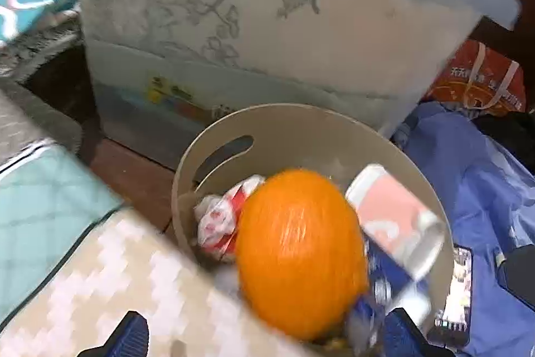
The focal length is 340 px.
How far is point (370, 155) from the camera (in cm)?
30.0
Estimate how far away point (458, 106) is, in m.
0.851
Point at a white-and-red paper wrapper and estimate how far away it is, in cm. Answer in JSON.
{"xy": [215, 212], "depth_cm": 21.4}
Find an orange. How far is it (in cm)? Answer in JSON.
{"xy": [299, 239], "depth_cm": 16.2}
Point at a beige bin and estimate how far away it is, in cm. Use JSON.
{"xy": [290, 136], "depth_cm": 29.9}
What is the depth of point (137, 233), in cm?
16.6
